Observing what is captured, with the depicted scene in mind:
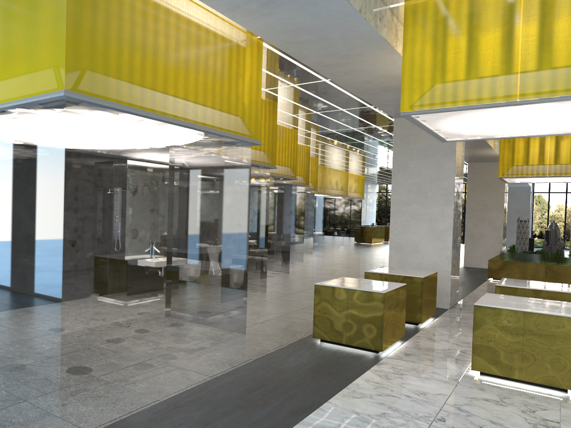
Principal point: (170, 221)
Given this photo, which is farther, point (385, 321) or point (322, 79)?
point (322, 79)

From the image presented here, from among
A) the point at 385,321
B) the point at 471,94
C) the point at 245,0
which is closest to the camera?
the point at 245,0

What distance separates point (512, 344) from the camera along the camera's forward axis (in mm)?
7198

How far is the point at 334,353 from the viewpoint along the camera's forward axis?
8589mm

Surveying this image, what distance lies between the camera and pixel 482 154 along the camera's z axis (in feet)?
69.6

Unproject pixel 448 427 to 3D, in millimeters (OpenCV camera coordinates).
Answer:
(3313, 2460, 5683)

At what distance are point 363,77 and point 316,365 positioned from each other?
5.97 meters

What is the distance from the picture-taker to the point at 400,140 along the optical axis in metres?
13.8

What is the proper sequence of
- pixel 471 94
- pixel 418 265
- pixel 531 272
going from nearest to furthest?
pixel 471 94
pixel 418 265
pixel 531 272

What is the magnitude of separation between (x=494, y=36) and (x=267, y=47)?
410 cm

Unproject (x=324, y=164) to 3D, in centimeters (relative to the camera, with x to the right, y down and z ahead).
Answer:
(1068, -390, 3277)

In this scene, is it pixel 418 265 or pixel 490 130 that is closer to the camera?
pixel 490 130

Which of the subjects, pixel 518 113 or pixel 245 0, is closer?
pixel 245 0

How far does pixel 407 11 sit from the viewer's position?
7.58 meters

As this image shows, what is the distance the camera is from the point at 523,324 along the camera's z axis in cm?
711

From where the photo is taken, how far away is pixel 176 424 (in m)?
5.55

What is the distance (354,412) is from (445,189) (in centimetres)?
939

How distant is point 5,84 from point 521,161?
64.7ft

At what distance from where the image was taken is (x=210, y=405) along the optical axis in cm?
611

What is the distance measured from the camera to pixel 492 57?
22.5ft

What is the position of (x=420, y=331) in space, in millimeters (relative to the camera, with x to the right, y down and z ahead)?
(5436, 2408, 10352)

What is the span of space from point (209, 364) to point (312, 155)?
22.5 m

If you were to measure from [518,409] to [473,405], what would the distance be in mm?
549
